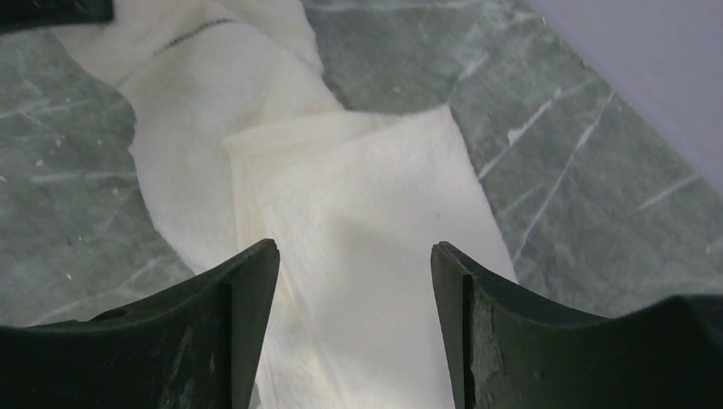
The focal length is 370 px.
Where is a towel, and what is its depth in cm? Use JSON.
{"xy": [264, 164], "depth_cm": 21.6}
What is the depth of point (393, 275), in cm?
22.3
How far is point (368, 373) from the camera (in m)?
0.209
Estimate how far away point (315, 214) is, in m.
0.214
